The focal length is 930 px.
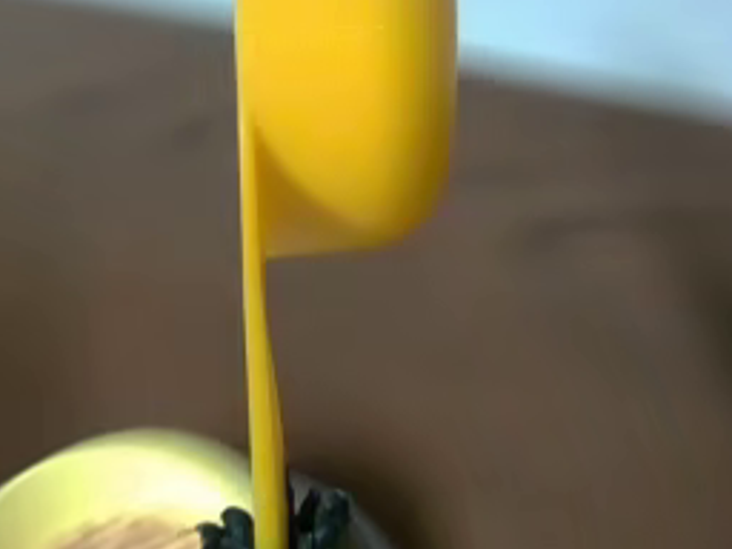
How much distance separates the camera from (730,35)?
431 mm

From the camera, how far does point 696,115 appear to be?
1.451ft

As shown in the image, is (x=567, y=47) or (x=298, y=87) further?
(x=567, y=47)

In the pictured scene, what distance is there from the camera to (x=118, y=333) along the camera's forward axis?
0.416 meters

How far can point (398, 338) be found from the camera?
1.286 ft

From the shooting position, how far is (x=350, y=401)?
377 mm

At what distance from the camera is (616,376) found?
1.201 ft

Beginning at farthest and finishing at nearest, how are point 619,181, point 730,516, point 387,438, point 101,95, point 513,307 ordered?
point 101,95 → point 619,181 → point 513,307 → point 387,438 → point 730,516

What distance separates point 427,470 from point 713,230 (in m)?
0.158

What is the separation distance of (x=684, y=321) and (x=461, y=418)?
95mm

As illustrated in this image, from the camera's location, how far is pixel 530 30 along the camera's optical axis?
0.481 metres

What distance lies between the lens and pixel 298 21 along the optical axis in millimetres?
121

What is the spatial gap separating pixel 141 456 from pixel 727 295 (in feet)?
0.777

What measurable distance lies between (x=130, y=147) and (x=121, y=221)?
54 millimetres

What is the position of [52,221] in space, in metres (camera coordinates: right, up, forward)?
(-0.164, 0.028, 0.469)

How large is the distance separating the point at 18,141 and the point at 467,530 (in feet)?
1.112

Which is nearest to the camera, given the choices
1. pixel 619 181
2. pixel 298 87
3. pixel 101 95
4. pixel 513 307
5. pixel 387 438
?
pixel 298 87

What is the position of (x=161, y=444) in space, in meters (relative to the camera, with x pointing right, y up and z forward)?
(-0.064, -0.053, 0.282)

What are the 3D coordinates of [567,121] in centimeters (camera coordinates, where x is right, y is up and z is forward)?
(9.4, 7.2, 45.3)

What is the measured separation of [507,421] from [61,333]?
8.12 inches

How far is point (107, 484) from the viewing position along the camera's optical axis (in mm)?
290

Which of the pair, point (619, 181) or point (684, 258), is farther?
point (619, 181)

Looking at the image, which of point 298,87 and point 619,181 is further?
point 619,181
